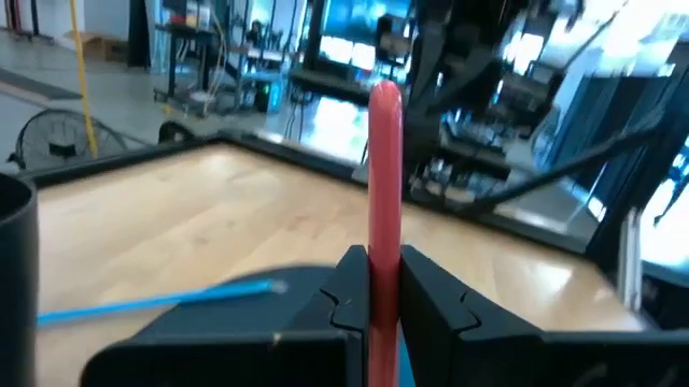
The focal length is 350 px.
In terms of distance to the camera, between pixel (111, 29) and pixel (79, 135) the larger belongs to pixel (111, 29).
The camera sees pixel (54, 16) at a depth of 5.51m.
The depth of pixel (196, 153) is 0.63m.
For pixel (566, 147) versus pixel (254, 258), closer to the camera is pixel (254, 258).
